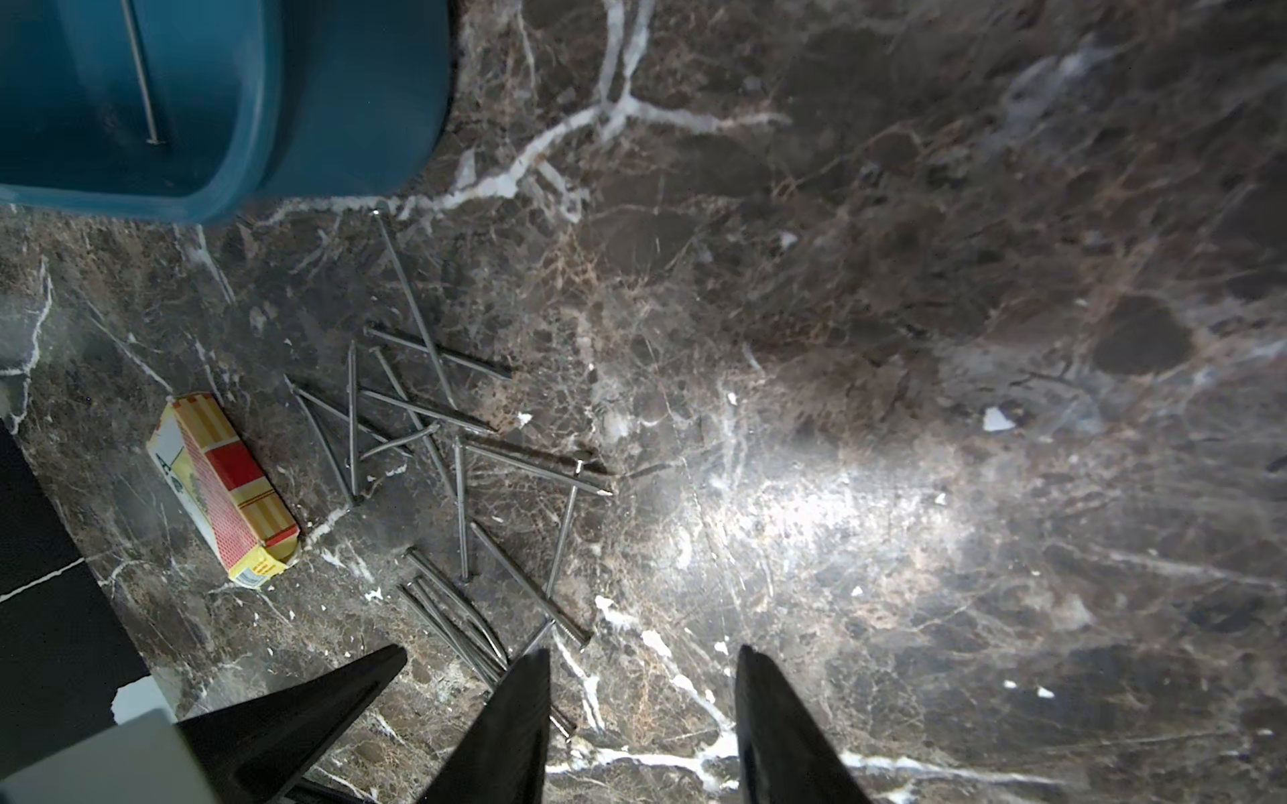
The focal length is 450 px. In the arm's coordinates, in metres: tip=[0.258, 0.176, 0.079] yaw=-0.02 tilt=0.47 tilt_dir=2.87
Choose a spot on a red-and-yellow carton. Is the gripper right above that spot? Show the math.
Red-and-yellow carton: at (234, 506)
Going straight down, the gripper lands at: (729, 508)
Offset right in the image ≈ -0.273 m
Offset up in the image ≈ -0.055 m
Image right, in the arm's axes = (cos(yaw), sin(yaw)) = (cos(-0.02), sin(-0.02)) = (1.000, -0.020)
Image up, in the arm's axes = (-sin(yaw), cos(yaw)) = (0.020, 1.000)
Move = offset right * image right + offset up * image up = -0.273 * (1.000, -0.020) + (-0.055) * (0.020, 1.000) = (-0.274, -0.050) m
Target = tip + move = (0.258, 0.176) + (-0.274, -0.050) = (-0.016, 0.126) m
Distance to move = sqrt((-0.274)^2 + (-0.050)^2) = 0.279 m
Lined up (within 0.02 m)? 0.279 >= 0.02, so no
